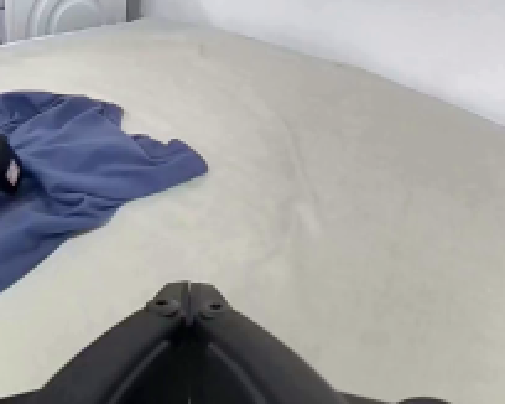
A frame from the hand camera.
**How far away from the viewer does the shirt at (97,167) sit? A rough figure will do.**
326 mm

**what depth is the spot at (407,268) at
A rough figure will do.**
326 mm

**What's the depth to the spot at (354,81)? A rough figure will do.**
824 mm

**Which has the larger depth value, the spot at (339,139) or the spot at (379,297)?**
The spot at (339,139)

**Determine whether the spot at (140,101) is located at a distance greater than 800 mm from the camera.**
No

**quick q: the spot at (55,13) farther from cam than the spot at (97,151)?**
Yes

